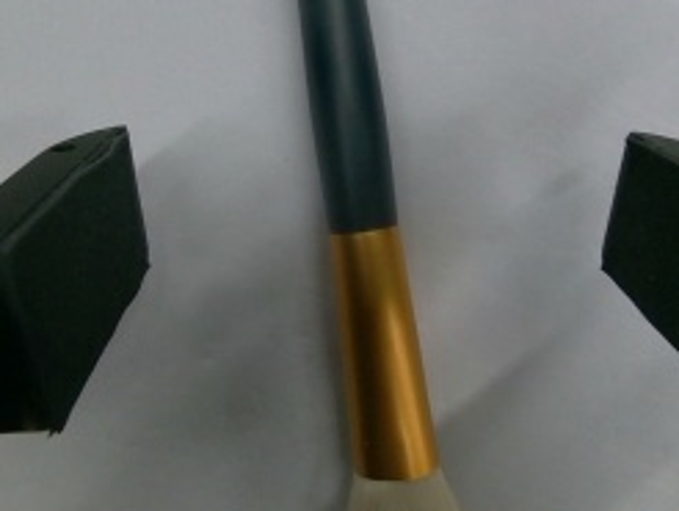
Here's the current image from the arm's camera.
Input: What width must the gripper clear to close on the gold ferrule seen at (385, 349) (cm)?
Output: 1.4 cm
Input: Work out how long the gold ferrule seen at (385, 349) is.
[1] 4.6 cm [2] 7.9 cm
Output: [1] 4.6 cm
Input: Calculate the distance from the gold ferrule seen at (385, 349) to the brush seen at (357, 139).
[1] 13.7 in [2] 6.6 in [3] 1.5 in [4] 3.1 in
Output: [3] 1.5 in
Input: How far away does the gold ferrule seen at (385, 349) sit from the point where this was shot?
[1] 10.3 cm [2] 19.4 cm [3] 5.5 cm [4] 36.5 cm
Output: [1] 10.3 cm
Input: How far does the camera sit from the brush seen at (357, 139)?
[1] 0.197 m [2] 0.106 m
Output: [2] 0.106 m
